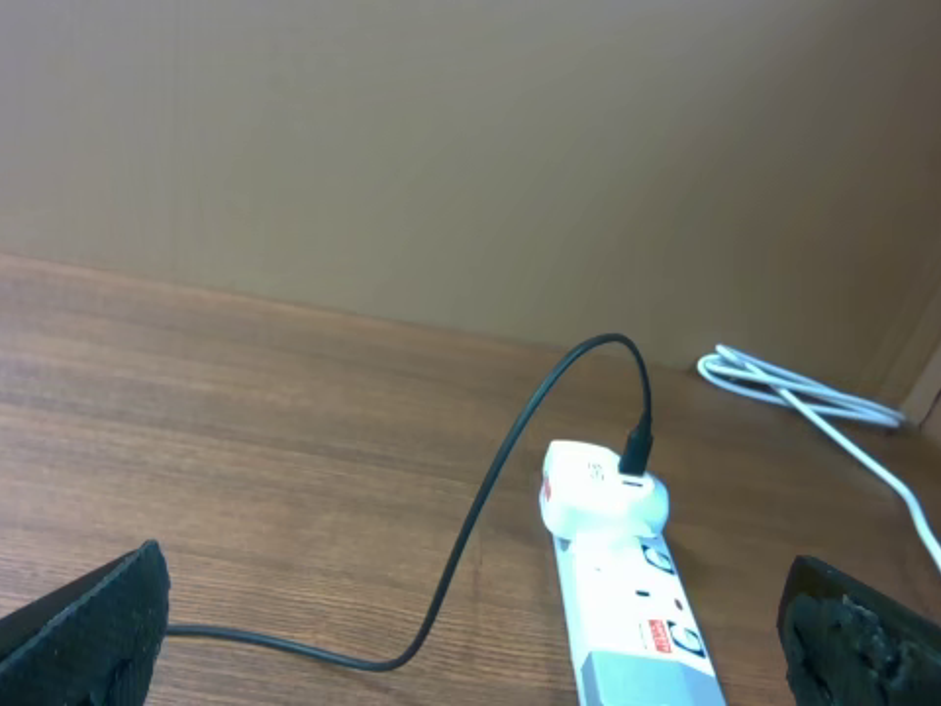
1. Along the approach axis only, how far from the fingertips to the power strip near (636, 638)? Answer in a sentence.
The power strip near (636, 638) lies ahead of the gripper tips, along the gripper axis, by 141 mm.
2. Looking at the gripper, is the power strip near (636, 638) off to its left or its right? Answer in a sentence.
Measured against the claw, the power strip near (636, 638) lies right.
